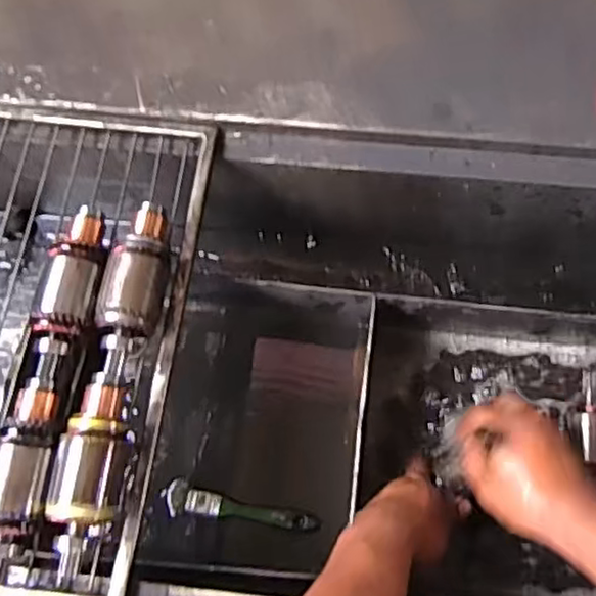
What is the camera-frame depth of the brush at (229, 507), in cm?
70.8
